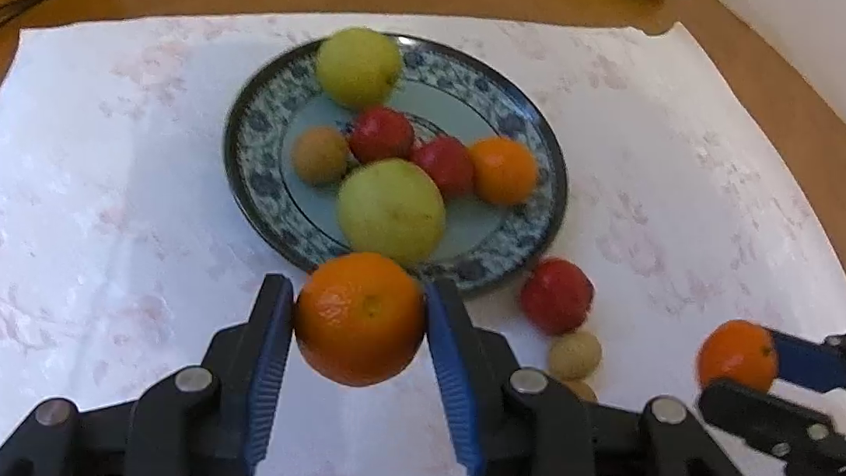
Operator: If the orange at pixel (359, 317) is going to bump into the red fruit at pixel (558, 296) by moving sideways, it has to move which way in the picture, left or right?
Robot: right
Operator: Moving at the same steady speed straight from the camera, which could the gripper reach last, the red fruit at pixel (558, 296) or the orange at pixel (359, 317)?
Robot: the red fruit
Operator: Horizontally in the camera view, the space between the orange at pixel (359, 317) and the red fruit at pixel (558, 296) lies on which side of the orange at pixel (359, 317), right or left?
Robot: right
Operator: Relative to the red fruit at pixel (558, 296), does the orange at pixel (359, 317) belong to the foreground or the background of the shot?
Robot: the foreground
